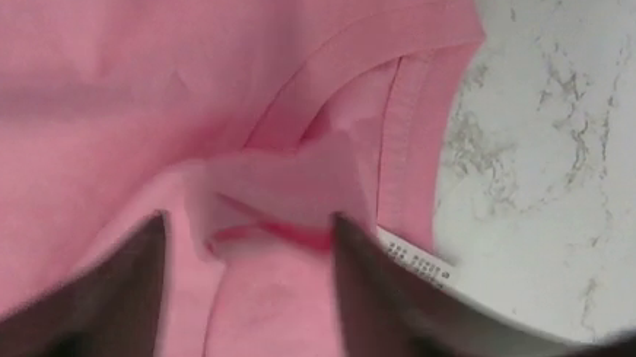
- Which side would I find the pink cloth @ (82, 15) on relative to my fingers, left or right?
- left
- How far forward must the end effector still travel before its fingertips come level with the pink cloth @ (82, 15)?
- roughly 0.089m
